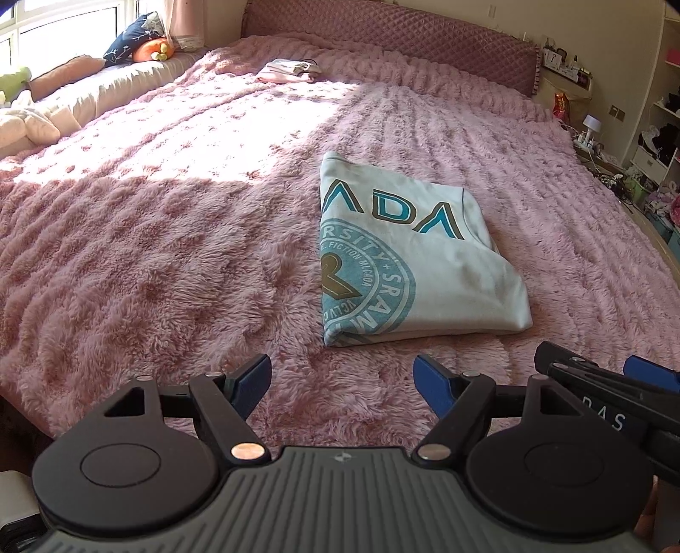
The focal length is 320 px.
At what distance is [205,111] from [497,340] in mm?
917

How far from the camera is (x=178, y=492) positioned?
0.044 m

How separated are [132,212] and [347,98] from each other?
3.023 ft

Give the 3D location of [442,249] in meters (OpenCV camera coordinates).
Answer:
(0.130, -0.043, 0.388)

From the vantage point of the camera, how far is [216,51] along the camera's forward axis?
1.205 metres

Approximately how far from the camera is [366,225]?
407 millimetres

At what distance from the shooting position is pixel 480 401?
79 millimetres

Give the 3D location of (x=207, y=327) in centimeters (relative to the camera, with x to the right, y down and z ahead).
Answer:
(-13.5, 4.5, 30.1)

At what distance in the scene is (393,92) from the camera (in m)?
1.258

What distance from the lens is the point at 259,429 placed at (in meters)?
0.237

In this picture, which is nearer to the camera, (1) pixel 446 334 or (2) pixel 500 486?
(2) pixel 500 486

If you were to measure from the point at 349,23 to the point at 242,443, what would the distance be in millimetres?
2307

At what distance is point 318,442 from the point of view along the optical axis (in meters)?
0.236

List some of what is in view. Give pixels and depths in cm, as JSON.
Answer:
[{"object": "bed", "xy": [170, 192], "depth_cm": 46.6}, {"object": "white T-shirt", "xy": [425, 251], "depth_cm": 38.5}]

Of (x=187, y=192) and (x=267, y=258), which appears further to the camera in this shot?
(x=187, y=192)

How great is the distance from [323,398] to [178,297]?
188 millimetres

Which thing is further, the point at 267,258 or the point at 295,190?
the point at 295,190

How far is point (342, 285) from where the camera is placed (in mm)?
324
